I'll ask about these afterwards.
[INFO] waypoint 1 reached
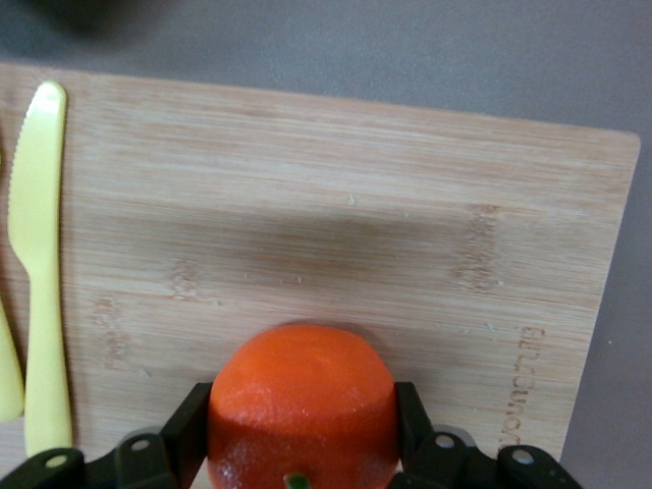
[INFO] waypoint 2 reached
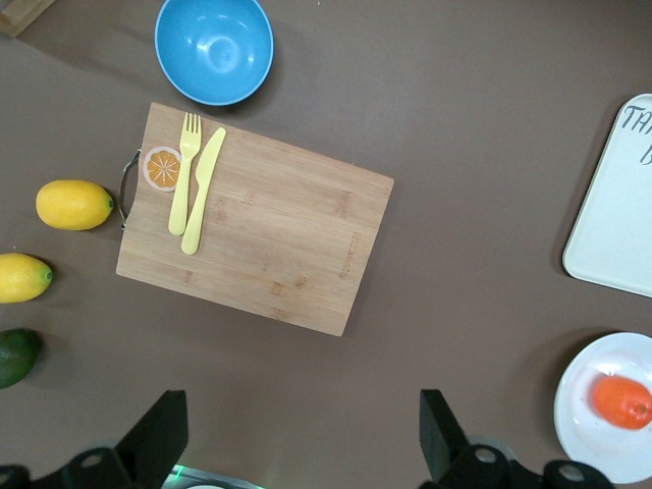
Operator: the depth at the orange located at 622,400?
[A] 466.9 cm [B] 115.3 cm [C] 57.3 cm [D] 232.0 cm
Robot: [C] 57.3 cm
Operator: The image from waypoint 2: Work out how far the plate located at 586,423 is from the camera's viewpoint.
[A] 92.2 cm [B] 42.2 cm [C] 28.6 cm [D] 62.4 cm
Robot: [D] 62.4 cm
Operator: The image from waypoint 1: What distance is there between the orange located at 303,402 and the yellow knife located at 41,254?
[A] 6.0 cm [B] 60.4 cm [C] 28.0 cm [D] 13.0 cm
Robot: [D] 13.0 cm
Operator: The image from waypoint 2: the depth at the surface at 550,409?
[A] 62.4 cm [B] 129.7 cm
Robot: [A] 62.4 cm
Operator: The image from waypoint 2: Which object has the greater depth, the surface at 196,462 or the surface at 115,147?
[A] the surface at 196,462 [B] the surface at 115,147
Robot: [A] the surface at 196,462
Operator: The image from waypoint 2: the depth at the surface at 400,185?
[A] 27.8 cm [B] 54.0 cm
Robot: [B] 54.0 cm
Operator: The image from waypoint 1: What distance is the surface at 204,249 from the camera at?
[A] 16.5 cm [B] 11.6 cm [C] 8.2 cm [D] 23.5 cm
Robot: [A] 16.5 cm
